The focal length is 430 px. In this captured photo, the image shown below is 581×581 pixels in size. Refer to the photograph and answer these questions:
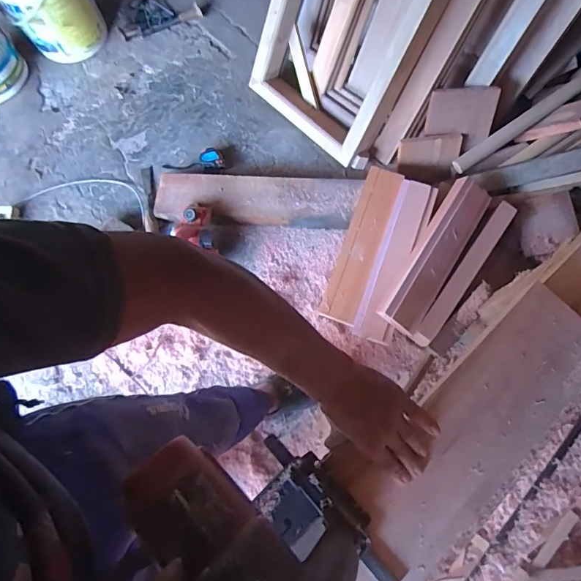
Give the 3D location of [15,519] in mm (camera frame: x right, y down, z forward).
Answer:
(-207, 171, 356)

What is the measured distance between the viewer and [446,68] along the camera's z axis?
117.2 centimetres

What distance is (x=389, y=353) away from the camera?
50.21 inches

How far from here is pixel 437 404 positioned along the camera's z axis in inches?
22.11

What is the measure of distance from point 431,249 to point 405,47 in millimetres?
560

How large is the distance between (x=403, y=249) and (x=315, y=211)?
30.8 centimetres

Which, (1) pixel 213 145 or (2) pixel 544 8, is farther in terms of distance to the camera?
(1) pixel 213 145

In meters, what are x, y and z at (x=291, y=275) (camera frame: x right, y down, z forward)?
(0.007, -0.054, 1.362)

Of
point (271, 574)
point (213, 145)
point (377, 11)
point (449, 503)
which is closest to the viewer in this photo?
point (271, 574)

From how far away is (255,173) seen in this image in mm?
1467

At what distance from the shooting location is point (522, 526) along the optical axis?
624 millimetres

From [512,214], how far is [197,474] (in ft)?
3.837

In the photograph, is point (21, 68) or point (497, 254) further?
point (21, 68)

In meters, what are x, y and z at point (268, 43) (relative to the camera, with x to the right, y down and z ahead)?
(-0.071, -0.841, 1.392)

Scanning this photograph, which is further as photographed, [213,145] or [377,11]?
[213,145]

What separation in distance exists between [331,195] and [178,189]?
49.0cm

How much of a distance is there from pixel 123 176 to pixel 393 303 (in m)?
1.005

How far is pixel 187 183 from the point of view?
1.382 metres

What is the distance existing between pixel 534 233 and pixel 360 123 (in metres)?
0.644

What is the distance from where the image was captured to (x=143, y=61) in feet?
5.219

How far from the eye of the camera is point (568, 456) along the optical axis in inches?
25.33

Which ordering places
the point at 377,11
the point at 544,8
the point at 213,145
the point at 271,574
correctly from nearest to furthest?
the point at 271,574, the point at 544,8, the point at 377,11, the point at 213,145

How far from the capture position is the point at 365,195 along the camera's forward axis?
1310 millimetres
